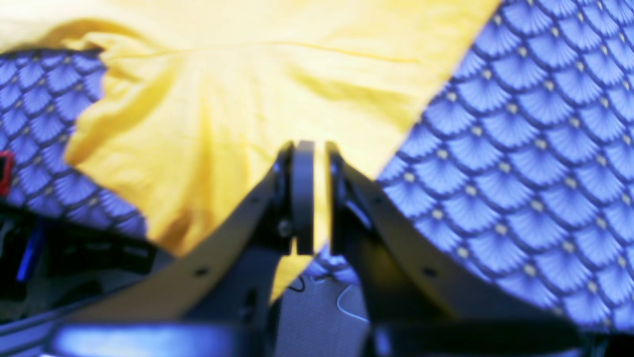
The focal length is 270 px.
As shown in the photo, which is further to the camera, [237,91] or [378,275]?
[237,91]

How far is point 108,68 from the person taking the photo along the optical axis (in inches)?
8.18

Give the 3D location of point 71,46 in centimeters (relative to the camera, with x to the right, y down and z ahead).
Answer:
(-19.6, -10.6, 21.3)

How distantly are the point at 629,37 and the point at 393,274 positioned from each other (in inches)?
9.73

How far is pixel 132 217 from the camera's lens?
190mm

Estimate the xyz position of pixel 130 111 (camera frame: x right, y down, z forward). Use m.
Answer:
(-0.138, -0.050, 0.199)

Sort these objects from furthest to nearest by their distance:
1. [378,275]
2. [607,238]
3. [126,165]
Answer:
[126,165] → [607,238] → [378,275]

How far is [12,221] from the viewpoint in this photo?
0.717 ft

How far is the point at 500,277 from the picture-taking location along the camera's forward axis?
163mm

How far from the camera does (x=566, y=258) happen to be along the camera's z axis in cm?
16.1

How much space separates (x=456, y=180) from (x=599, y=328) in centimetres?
11.6

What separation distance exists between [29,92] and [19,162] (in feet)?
0.188

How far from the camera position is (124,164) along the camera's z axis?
19.5 centimetres

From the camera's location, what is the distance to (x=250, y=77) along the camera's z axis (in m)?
0.196

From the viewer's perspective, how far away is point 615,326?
0.154 meters

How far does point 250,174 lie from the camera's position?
18.8 centimetres

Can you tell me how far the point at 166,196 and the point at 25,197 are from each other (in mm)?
119

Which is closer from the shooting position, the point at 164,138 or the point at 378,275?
the point at 378,275

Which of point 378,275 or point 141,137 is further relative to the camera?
point 141,137

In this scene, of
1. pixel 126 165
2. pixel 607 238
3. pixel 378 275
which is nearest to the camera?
pixel 378 275

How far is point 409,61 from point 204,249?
0.592ft

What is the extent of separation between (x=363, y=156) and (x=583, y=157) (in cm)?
13.7

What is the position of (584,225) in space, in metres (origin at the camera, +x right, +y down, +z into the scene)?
(0.162, 0.028, 0.162)
